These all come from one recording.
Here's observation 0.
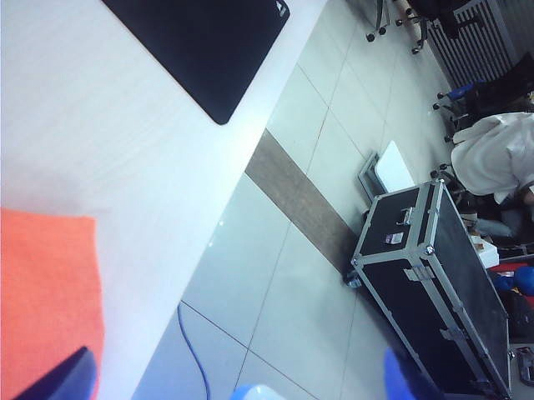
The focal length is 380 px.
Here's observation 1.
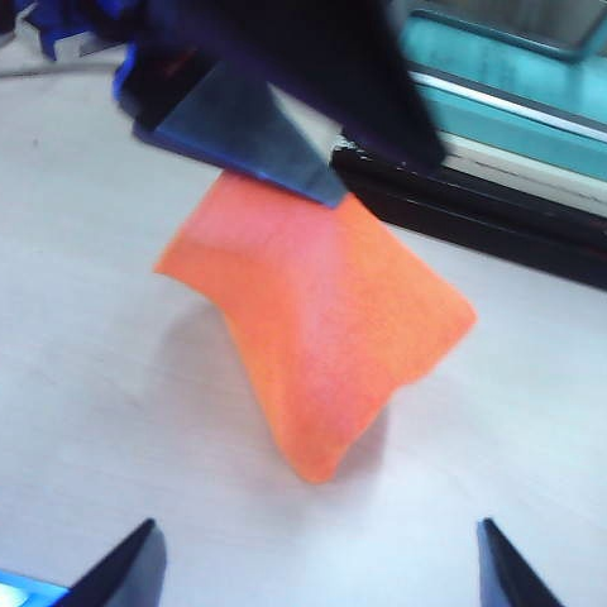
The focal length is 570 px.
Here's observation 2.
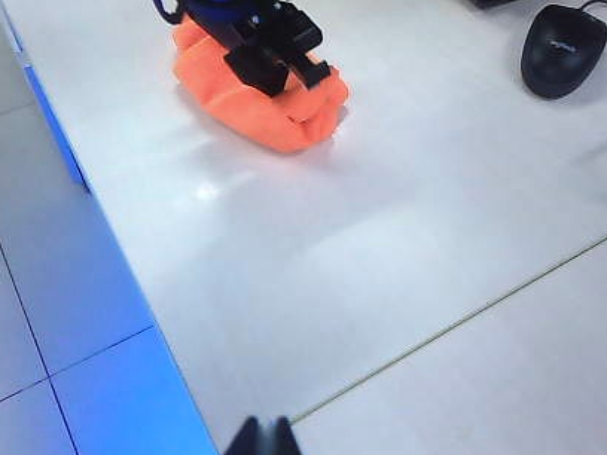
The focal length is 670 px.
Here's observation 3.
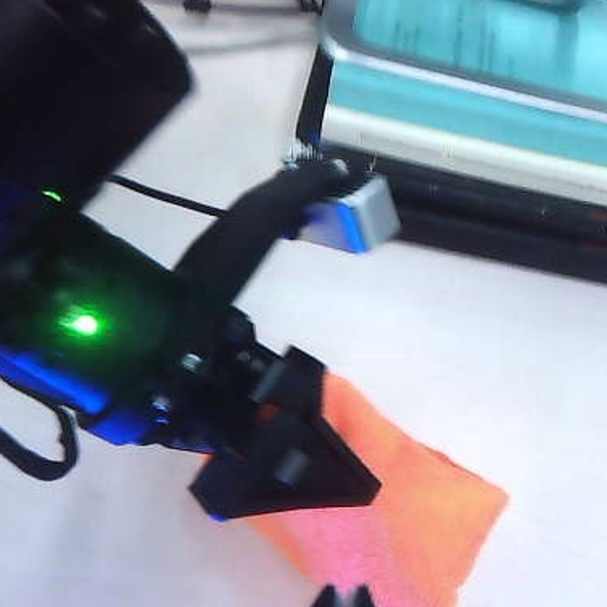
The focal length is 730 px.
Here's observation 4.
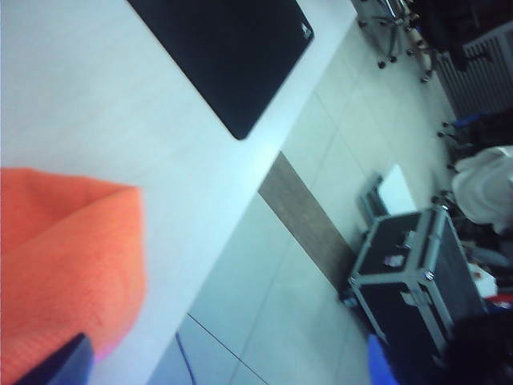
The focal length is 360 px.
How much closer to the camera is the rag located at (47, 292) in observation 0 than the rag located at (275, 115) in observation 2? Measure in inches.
8.7 inches

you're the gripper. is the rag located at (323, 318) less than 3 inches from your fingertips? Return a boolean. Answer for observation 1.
false

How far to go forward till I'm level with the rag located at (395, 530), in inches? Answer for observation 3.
8.3 inches

